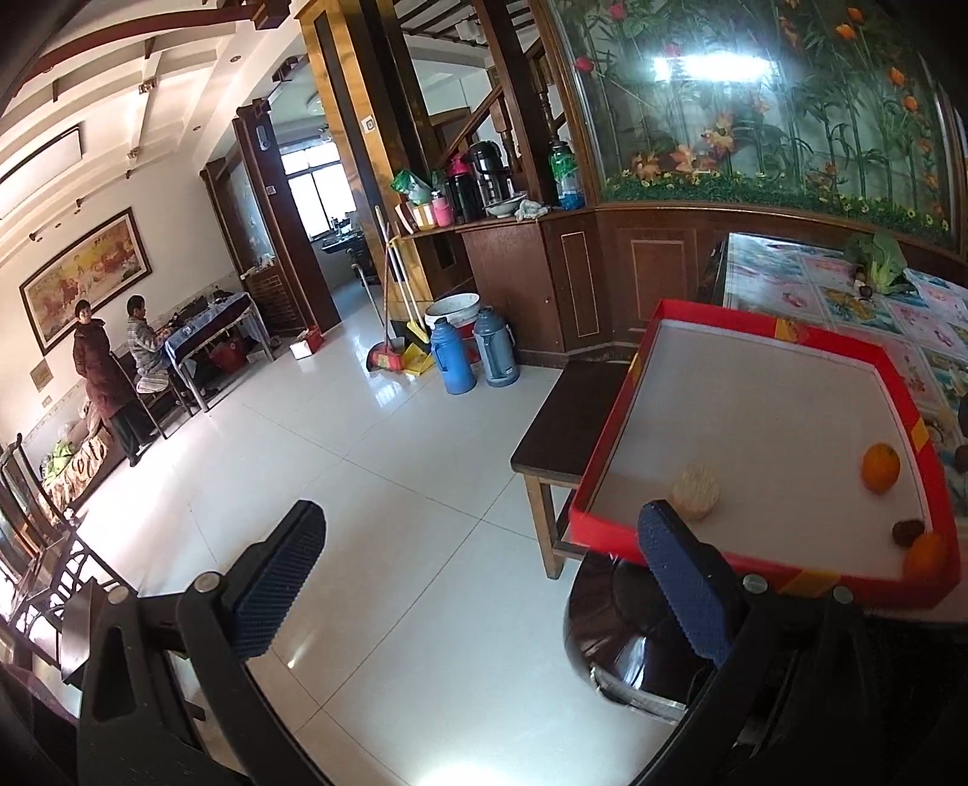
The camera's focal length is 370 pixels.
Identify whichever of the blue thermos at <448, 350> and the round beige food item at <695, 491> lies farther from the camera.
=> the blue thermos
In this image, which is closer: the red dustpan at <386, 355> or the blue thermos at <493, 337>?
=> the blue thermos
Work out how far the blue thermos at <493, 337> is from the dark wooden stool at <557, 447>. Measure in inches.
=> 41.6 inches
